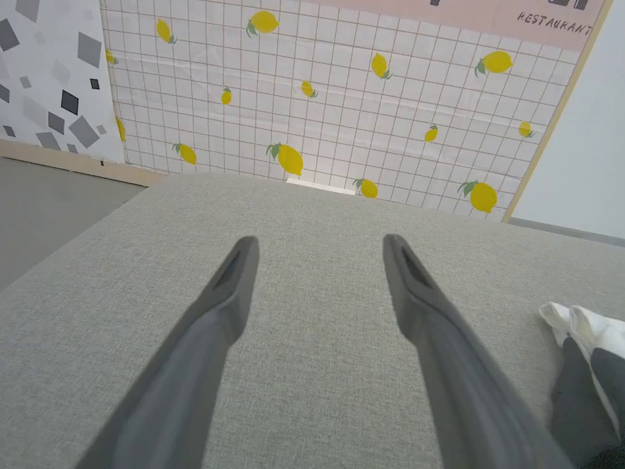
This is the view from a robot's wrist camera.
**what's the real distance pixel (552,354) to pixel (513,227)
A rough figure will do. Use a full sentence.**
The vector from pixel (552,354) to pixel (513,227) has a length of 24 centimetres.

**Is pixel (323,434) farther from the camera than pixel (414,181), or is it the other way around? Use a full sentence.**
Between pixel (323,434) and pixel (414,181), the one lying at greater depth is pixel (414,181).

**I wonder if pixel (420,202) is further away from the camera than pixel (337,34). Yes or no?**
yes

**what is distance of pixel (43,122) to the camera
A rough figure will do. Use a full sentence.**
The distance from the camera to pixel (43,122) is 106 centimetres.

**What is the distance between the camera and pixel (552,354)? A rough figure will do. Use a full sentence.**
In camera coordinates, pixel (552,354) has a depth of 26 centimetres.

